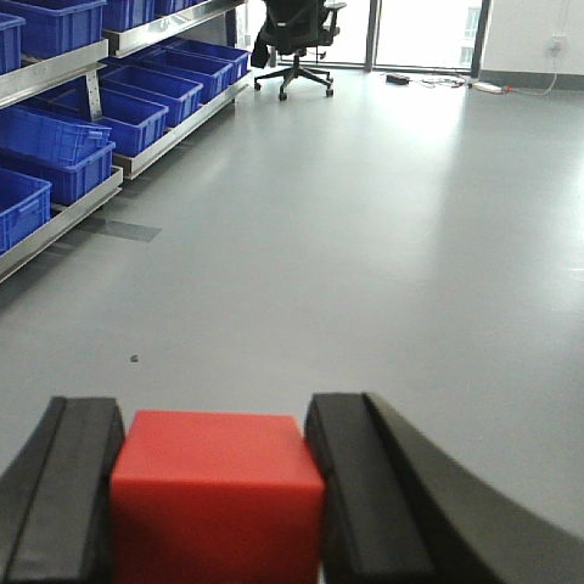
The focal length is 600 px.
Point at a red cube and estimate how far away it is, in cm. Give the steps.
Position in the image: (219, 494)
Opposite edges: (110, 497), (324, 497)
Size in pixels = 324 - 110 = 214 px
True size ≈ 3.4 cm
Distance = focal length × true size / size in pixels = 600 × 3.4 / 214 = 9.5 cm
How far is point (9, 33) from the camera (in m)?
1.81
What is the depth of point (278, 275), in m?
2.21
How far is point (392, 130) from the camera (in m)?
3.57
